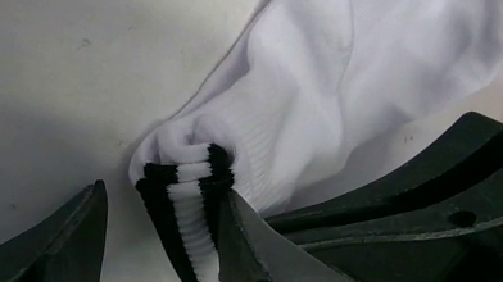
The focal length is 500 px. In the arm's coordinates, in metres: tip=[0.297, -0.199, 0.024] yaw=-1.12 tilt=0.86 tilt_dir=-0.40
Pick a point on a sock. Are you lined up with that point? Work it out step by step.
Sock: pixel (415, 45)
Where the gripper would land if it went straight down: (153, 193)
Gap right in the image ≈ 0.153 m
Gap up in the image ≈ 0.028 m
Image right, in the arm's axes = (cos(yaw), sin(yaw)) = (cos(-1.12), sin(-1.12)) = (0.436, -0.900)
Image up, in the arm's axes = (-sin(yaw), cos(yaw)) = (0.900, 0.436)
Move = gap right × image right + gap up × image up = 0.153 × (0.436, -0.900) + 0.028 × (0.900, 0.436) = (0.092, -0.125) m
Goal = tip + move = (0.297, -0.199) + (0.092, -0.125) = (0.389, -0.324) m
Distance to move = √(0.092² + (-0.125)²) = 0.155 m
Lined up (within 0.02 m)? 0.155 ≥ 0.02, so no
